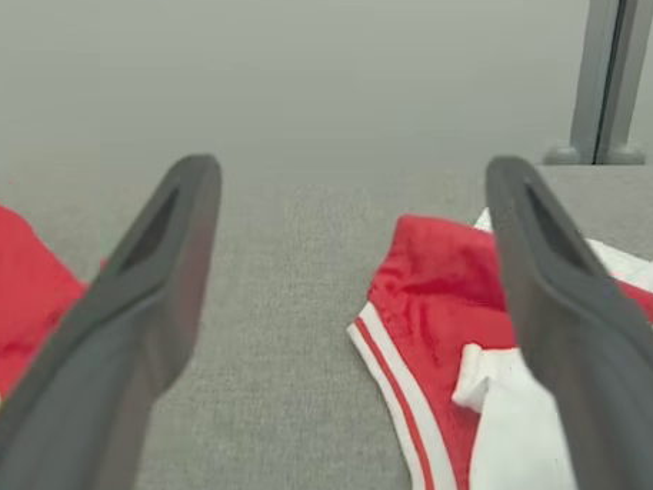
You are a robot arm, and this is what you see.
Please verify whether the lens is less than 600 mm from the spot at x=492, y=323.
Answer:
Yes
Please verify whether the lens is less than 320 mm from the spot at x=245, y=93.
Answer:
No
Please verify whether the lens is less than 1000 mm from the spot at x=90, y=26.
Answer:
Yes
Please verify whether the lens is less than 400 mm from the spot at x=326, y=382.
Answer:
Yes
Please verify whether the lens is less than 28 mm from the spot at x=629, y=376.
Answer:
No
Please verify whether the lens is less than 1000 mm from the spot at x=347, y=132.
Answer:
Yes
